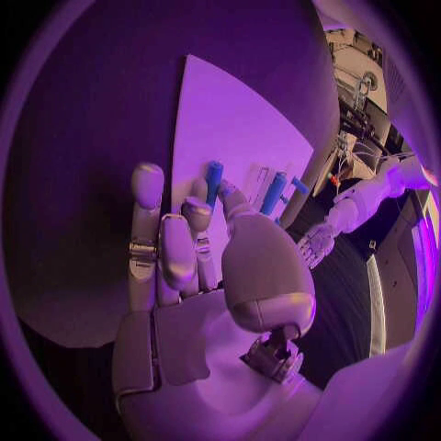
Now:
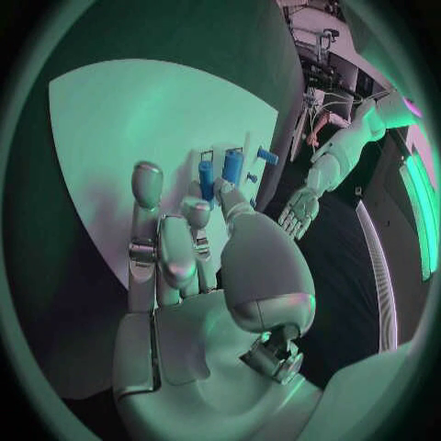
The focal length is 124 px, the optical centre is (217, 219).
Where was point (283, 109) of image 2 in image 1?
[318, 146]
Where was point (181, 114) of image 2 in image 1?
[256, 133]
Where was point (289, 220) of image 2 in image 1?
[305, 249]
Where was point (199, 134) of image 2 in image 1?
[261, 152]
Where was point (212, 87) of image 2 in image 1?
[277, 120]
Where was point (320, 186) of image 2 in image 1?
[337, 225]
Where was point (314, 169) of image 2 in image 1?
[335, 209]
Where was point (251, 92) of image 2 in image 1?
[299, 129]
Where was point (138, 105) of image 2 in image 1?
[236, 114]
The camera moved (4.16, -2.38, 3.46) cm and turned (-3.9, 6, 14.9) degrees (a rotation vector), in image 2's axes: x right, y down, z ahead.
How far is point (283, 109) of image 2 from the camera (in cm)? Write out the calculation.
In image 1: (318, 146)
Lens distortion: too large to triangulate
Depth by eye ~ 28.9 cm
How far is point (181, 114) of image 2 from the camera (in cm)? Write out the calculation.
In image 1: (256, 133)
Lens distortion: too large to triangulate
Depth by eye ~ 9.3 cm
